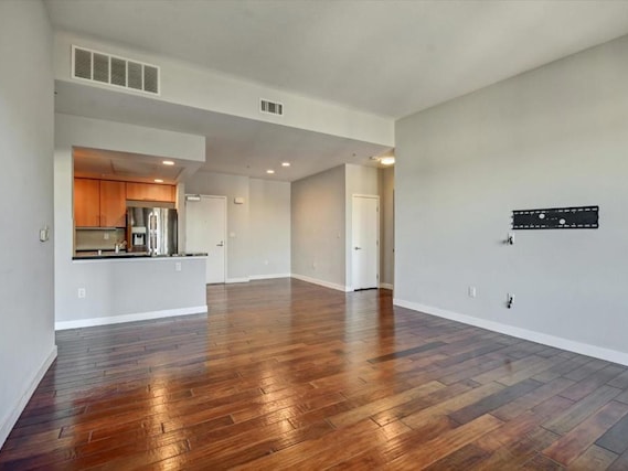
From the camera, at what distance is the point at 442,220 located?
4.63 m

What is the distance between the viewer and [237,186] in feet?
26.5

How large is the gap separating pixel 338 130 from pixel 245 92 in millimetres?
1396

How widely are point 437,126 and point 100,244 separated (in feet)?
23.1

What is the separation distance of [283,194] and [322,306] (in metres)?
4.27

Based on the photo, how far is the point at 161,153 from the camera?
4.60 metres

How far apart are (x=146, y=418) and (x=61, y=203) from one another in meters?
3.13

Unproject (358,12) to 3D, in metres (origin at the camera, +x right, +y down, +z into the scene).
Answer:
(0.37, -1.84, 2.71)

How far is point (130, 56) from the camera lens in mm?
3386

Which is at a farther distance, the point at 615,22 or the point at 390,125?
the point at 390,125

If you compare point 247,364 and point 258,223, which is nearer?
point 247,364

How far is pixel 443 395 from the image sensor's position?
240 cm

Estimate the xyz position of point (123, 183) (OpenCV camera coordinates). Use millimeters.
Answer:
(-4018, -1095, 7078)

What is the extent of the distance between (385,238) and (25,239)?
238 inches

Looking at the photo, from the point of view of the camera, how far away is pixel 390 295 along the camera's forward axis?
20.6 ft

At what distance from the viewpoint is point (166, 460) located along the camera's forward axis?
1744 millimetres

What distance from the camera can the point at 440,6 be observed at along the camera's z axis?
262 centimetres

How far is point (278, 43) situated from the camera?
3.15 meters

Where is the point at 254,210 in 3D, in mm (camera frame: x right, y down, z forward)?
(-1517, -652, 8520)

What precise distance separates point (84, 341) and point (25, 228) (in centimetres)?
185

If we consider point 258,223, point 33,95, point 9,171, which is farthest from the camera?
point 258,223

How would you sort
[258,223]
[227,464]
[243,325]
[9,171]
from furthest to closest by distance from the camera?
[258,223] → [243,325] → [9,171] → [227,464]

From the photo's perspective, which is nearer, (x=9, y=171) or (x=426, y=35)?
(x=9, y=171)
